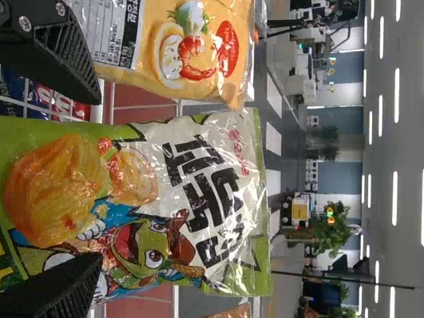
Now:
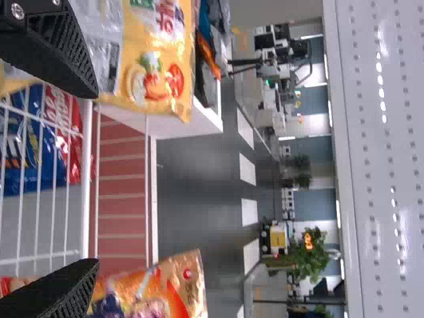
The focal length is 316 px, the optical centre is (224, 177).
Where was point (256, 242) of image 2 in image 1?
[277, 213]
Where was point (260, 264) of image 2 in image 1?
[280, 235]
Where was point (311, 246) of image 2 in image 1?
[333, 220]
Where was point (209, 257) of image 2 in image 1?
hidden
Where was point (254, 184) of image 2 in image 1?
[279, 154]
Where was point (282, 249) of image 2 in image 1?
[303, 222]
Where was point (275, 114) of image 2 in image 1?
[306, 82]
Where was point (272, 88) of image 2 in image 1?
[306, 53]
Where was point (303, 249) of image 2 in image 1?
[325, 223]
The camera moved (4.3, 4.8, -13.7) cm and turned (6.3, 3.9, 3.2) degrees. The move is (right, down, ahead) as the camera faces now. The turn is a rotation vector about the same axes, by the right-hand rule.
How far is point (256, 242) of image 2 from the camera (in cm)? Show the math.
In image 1: (277, 213)
Lens distortion: small
Without the rotation = (277, 213) rotated by (-6.3, -3.9, -3.2) degrees = (259, 246)
Disparity in y = 246 - 242 = 4 px, too small to triangulate
Depth ≈ 665.1 cm
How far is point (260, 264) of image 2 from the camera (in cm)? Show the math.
In image 1: (280, 235)
Lens distortion: small
Without the rotation = (280, 235) rotated by (-6.3, -3.9, -3.2) degrees = (263, 268)
Disparity in y = 268 - 264 = 4 px, too small to triangulate
Depth ≈ 677.8 cm
